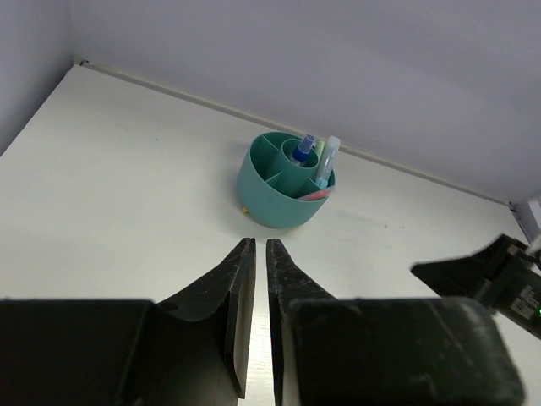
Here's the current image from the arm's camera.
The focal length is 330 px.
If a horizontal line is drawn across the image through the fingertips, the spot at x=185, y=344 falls below it.
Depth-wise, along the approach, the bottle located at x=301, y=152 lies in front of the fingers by 29.4cm.
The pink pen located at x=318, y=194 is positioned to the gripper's right.
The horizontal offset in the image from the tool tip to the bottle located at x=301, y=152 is 4.9cm to the right.
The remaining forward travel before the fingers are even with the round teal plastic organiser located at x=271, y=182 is 26.8cm.
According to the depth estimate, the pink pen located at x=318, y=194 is 51.3cm from the camera.
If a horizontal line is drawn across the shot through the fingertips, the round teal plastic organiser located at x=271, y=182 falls above it.
